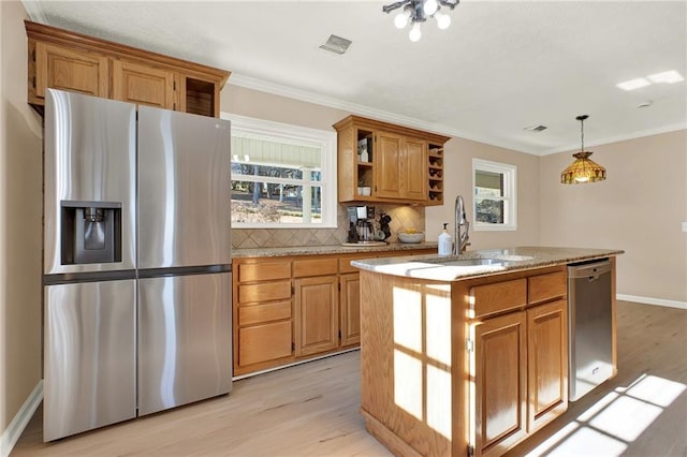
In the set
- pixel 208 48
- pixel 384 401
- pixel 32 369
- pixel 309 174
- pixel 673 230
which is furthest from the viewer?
pixel 673 230

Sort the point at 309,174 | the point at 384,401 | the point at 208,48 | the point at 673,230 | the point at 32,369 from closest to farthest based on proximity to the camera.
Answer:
1. the point at 384,401
2. the point at 32,369
3. the point at 208,48
4. the point at 309,174
5. the point at 673,230

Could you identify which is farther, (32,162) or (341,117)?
(341,117)

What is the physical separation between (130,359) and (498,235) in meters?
5.28

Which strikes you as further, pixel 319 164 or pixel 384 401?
pixel 319 164

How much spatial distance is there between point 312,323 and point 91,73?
96.9 inches

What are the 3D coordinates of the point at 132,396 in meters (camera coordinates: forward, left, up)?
(2.05, 1.28, -1.02)

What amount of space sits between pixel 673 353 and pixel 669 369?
48 cm

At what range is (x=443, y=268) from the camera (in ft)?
5.00

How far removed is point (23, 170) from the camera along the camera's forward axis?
208 cm

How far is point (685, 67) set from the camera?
3039 millimetres

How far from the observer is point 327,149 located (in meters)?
3.81

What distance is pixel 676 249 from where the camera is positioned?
15.5ft

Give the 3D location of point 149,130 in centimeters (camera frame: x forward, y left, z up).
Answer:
(212, 121, 61)

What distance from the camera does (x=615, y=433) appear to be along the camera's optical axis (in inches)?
74.7

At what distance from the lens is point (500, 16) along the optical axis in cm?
229

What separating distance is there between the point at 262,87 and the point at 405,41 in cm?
147

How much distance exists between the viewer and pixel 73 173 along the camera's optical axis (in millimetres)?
1895

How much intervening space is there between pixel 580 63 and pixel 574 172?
128cm

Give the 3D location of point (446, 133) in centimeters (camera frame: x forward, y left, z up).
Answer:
(494, -149, 138)

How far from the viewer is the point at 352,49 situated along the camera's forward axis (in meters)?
2.72

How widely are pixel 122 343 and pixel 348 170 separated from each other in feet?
8.25
